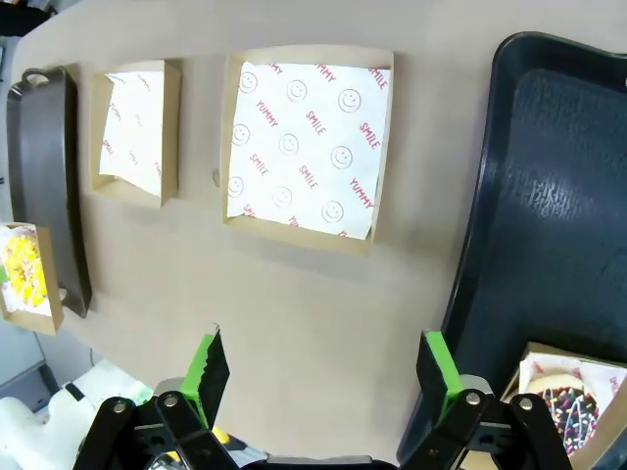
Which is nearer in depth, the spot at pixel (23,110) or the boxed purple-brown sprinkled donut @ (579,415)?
the boxed purple-brown sprinkled donut @ (579,415)
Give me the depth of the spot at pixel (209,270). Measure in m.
about 0.354 m
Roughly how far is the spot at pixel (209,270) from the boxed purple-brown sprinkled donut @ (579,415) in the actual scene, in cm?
about 36.6 cm
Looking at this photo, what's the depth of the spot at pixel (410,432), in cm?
about 28.2 cm
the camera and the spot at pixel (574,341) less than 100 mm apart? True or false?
false
